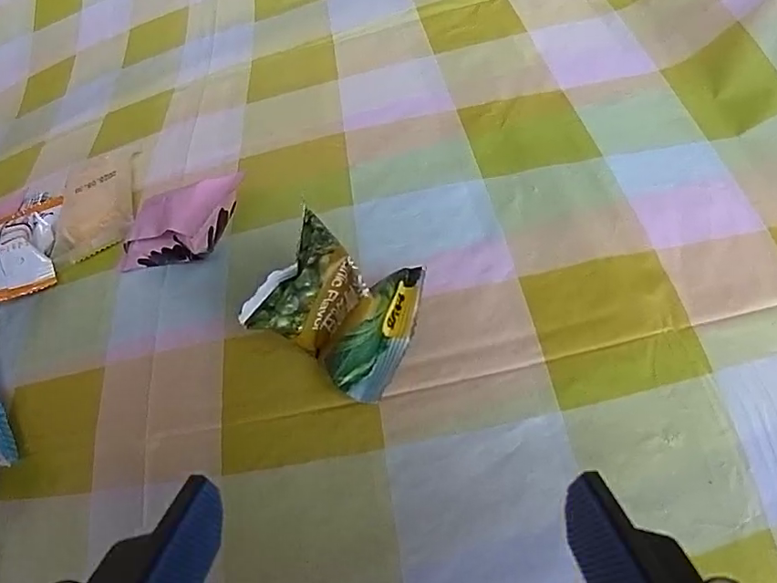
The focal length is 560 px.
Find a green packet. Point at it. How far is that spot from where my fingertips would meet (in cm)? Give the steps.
Where the fingertips would meet: pixel (400, 495), depth ≈ 12.9 cm
Green packet: pixel (314, 301), depth ≈ 17.2 cm
Forward = object depth − fingertip depth = 17.2 − 12.9 = 4.3 cm
Right of the fingertips ≈ -2.6 cm
Down from the fingertips ≈ -4.8 cm
Total distance = √(forward² + right² + down²) = √(4.3² + (-2.6)² + (-4.8)²) = 6.9 cm
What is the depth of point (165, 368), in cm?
20.9
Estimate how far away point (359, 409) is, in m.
0.186
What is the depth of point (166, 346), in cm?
21.5
